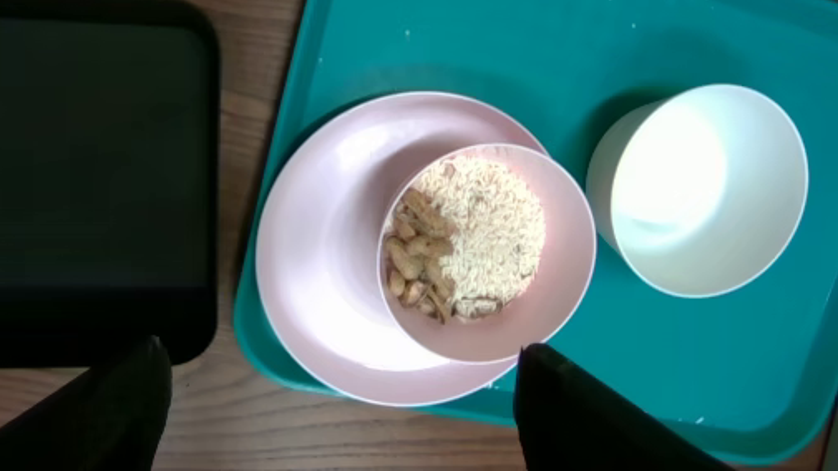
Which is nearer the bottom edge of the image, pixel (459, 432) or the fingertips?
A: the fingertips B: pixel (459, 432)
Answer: B
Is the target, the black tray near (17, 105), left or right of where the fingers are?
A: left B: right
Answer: A
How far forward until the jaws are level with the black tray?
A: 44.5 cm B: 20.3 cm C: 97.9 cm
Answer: B
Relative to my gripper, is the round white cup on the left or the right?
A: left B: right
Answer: B
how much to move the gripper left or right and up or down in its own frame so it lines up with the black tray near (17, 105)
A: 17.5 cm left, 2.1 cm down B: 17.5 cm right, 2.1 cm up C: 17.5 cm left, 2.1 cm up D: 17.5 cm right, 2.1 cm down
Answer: A
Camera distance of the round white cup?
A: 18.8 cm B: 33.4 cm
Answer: B
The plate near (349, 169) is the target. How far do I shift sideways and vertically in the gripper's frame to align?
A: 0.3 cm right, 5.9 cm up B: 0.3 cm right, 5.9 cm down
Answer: B
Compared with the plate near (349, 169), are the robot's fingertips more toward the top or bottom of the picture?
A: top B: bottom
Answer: B
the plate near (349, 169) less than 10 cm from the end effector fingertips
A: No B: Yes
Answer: A
